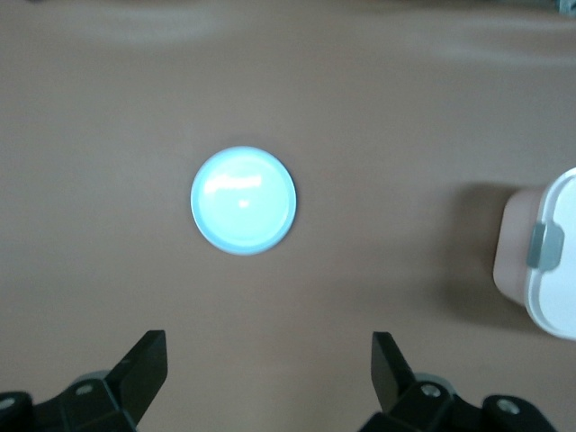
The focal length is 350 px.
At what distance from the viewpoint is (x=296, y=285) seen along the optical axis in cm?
63.6

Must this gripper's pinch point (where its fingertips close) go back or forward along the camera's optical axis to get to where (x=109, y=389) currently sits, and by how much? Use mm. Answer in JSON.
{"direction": "back", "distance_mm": 55}

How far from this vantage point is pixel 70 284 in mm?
645

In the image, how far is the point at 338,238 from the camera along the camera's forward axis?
0.631 metres

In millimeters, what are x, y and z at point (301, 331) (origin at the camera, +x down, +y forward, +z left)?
(205, 638, -19)

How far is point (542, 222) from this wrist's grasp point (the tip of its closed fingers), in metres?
0.473

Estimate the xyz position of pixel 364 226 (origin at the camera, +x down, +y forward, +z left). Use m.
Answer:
(0.012, 0.629, -0.133)

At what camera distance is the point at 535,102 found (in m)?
0.613

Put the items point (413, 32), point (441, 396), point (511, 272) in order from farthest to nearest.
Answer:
point (413, 32) → point (511, 272) → point (441, 396)

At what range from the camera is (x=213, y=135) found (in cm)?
62.8

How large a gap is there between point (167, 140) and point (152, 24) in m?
0.210

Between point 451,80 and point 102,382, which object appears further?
point 451,80

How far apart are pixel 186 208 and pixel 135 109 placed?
0.202 metres

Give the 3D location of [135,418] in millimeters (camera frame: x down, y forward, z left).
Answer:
(72, 125, 56)

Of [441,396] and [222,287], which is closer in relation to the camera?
[441,396]

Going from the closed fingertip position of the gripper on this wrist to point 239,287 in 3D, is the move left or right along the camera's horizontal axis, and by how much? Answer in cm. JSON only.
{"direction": "left", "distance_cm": 8.3}

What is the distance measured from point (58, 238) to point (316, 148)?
0.503 metres

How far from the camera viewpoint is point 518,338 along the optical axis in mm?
630

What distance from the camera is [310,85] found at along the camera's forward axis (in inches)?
24.46

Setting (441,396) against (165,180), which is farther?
(165,180)

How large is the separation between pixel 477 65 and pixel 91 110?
700 millimetres

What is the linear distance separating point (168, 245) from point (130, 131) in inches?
8.59

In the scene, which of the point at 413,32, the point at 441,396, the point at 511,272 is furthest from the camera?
the point at 413,32

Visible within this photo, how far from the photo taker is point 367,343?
2.089 feet

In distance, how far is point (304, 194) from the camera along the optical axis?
629 mm

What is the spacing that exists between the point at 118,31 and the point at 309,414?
0.784 metres

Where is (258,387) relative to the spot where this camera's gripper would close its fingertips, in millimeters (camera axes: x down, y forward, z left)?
(249, 480, 49)
